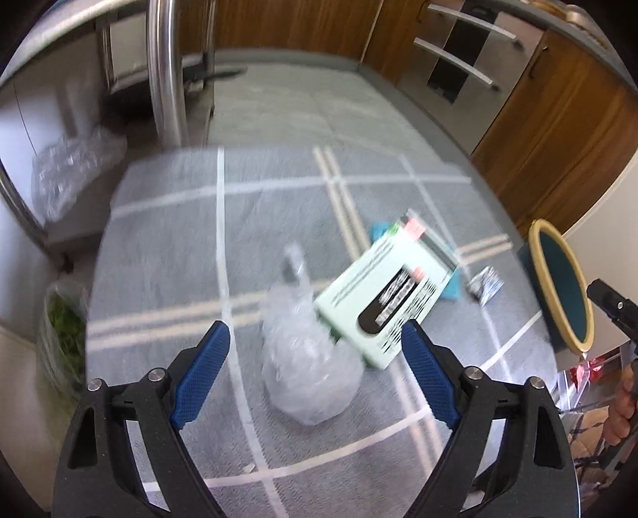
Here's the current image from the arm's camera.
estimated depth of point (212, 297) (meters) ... 0.169
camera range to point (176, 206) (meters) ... 0.202
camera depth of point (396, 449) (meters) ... 0.135
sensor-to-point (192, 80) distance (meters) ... 0.445
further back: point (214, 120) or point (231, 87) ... point (231, 87)
